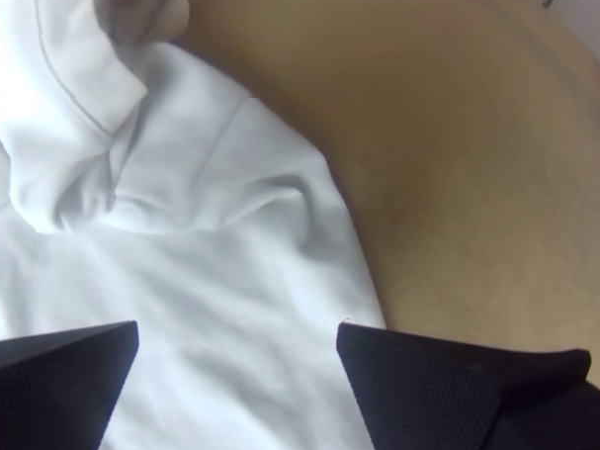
How far does the camera sit from the shirt @ 210,298 in cm?

14.2 centimeters

Depth to pixel 374,88, please. Give it in cm.

20.6 centimeters

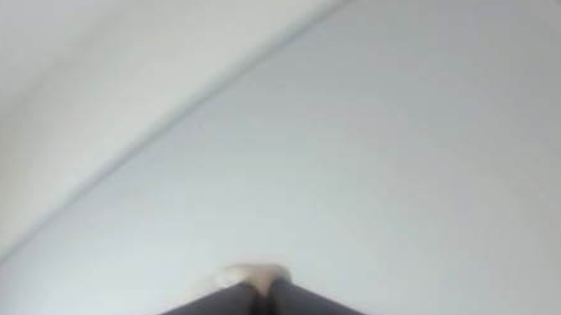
How far does the camera sit from pixel 286,209 in cm?

82.7 centimeters

Depth to pixel 554,309, please. Give it in cm.

62.7 centimeters

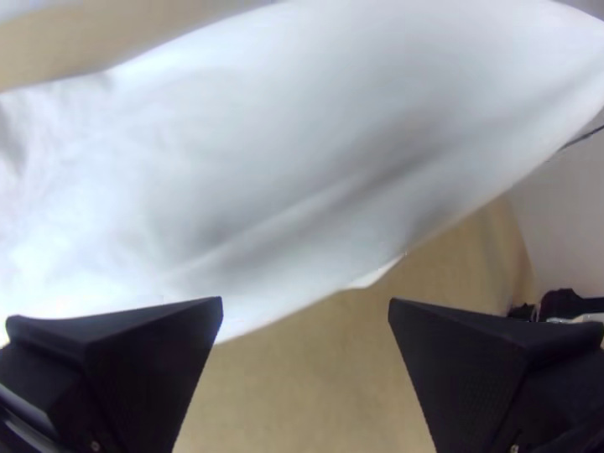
How far does the camera sit from the shirt @ 198,167 in cm?

21.3 centimeters

Depth to pixel 226,395, please. Give it in cm.

17.6 centimeters

